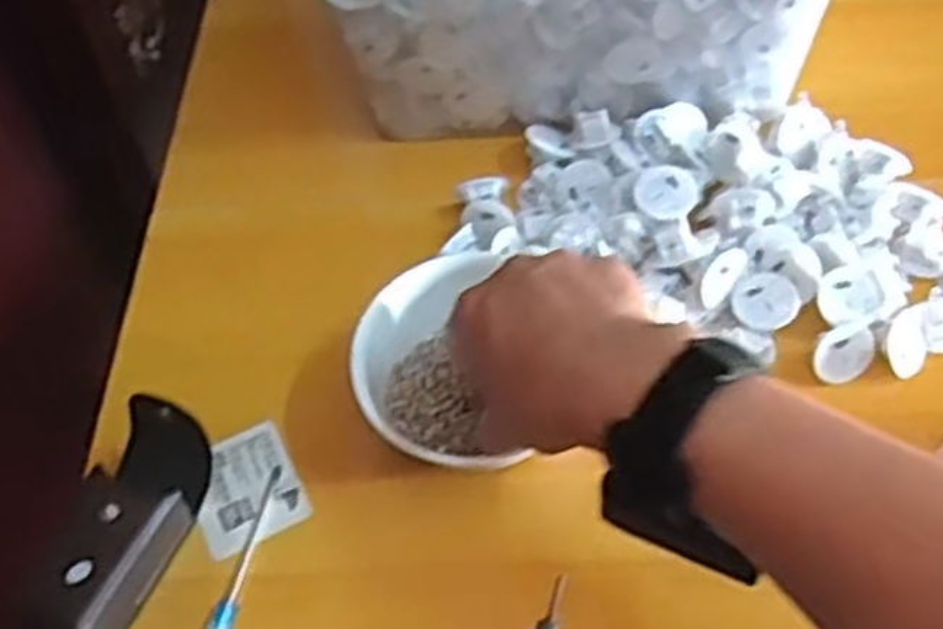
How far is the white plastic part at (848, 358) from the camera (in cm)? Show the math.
Edges: (812, 354), (876, 354)
Physical size ≈ 3.2 cm
Size in the image = 876 - 812 = 64 px
Focal length ≈ 1110 px
Depth = focal length × physical size / size in the image = 1110 × 3.2 / 64 = 55.5 cm
